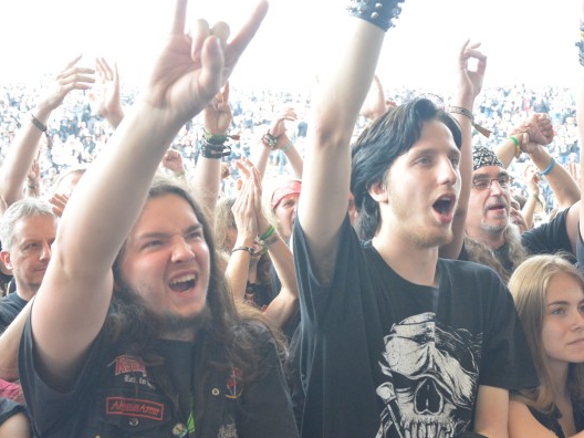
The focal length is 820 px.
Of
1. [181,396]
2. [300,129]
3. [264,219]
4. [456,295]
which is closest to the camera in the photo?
[181,396]

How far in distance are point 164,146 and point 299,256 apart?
1.93 feet

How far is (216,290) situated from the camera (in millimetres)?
2011

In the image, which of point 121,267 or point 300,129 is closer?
point 121,267

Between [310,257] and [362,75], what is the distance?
458 mm

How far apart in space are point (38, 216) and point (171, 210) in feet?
4.02

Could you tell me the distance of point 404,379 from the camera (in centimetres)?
203

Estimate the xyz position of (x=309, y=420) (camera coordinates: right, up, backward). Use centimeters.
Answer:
(4, -50, -206)

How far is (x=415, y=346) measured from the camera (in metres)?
2.06

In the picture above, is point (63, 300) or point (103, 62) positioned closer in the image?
point (63, 300)

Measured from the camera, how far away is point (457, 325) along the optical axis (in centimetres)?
213

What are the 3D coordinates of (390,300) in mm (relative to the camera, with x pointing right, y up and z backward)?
(255, -209, -2110)

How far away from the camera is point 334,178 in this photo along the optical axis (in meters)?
1.97

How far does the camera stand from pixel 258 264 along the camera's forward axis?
11.0ft

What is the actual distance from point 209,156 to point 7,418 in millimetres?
1445

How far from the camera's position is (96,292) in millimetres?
1625

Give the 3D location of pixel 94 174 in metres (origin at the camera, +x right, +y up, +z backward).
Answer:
(-0.37, 0.09, -1.56)

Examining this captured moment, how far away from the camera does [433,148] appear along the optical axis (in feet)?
7.33

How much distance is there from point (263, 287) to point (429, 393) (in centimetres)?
141

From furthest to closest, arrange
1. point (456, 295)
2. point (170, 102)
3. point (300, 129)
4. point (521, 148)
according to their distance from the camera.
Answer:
point (300, 129), point (521, 148), point (456, 295), point (170, 102)

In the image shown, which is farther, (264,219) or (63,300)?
(264,219)

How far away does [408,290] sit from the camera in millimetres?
2141

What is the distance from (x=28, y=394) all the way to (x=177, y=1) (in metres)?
0.86
